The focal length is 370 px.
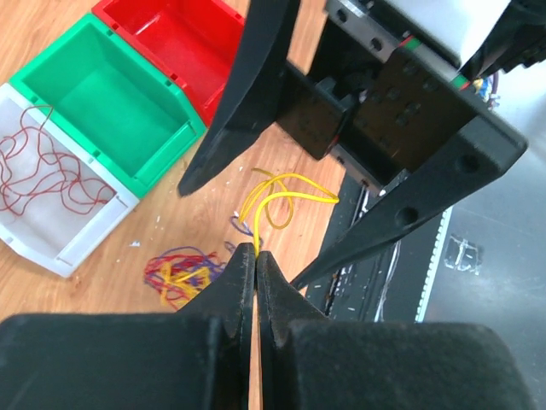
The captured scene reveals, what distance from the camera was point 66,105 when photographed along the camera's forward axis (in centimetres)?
45.9

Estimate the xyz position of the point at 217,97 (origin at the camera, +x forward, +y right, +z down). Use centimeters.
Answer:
(45.8, -7.0, -13.3)

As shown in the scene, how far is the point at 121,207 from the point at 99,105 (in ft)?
0.49

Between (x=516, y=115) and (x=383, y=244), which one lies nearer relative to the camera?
(x=383, y=244)

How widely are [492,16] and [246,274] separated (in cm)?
12.8

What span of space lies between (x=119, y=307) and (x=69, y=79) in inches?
11.34

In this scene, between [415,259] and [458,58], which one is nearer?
[458,58]

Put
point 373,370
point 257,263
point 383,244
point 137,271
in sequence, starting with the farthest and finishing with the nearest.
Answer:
point 137,271 > point 383,244 > point 257,263 > point 373,370

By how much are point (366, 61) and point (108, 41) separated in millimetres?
355

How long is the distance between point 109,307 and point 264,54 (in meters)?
0.38

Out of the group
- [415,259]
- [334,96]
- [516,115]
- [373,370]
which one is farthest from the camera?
[516,115]

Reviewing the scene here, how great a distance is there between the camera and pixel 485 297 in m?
0.53

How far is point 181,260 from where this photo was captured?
0.46 meters

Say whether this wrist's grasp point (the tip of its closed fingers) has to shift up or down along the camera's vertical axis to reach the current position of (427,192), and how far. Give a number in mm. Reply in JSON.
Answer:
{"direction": "up", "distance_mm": 25}

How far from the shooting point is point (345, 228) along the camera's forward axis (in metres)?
0.51

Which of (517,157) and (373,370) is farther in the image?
(517,157)

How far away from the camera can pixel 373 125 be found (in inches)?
6.91

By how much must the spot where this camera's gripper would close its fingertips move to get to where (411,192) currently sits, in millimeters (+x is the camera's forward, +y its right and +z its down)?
(5, 64, -25)

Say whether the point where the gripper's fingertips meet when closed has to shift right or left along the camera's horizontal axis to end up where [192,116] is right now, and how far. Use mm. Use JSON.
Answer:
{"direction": "left", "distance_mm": 91}

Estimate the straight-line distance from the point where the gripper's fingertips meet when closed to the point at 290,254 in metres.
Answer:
0.34

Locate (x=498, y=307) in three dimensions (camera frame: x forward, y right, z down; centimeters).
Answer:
(53.0, 32.0, 14.5)

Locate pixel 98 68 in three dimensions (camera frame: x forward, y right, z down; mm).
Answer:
(476, -231, -180)

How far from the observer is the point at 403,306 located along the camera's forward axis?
503mm

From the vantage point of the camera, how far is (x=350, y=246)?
0.559 feet

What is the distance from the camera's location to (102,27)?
1.341 ft

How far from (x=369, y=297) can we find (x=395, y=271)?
52 mm

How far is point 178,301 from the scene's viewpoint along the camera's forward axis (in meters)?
0.45
